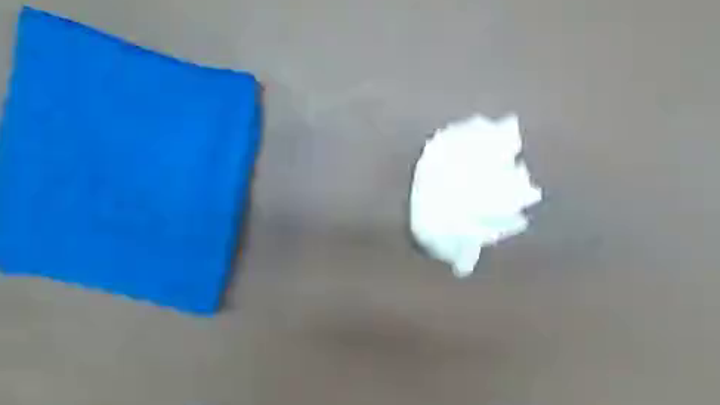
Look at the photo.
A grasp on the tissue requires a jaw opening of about 10.1 cm.
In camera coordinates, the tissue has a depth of 43.9 cm.
